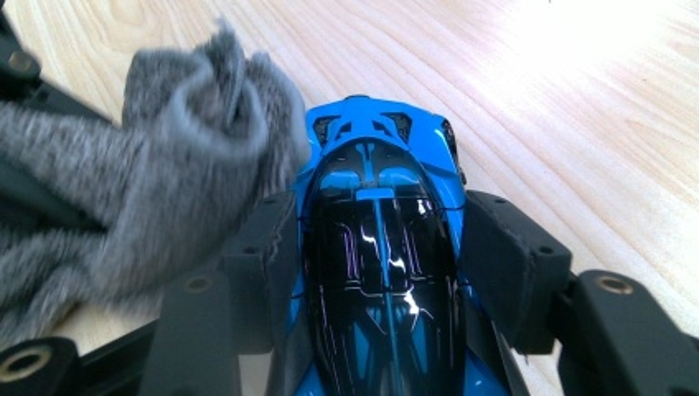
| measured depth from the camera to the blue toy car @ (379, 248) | 96 mm |
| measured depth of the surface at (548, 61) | 186 mm |
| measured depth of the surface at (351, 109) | 144 mm |
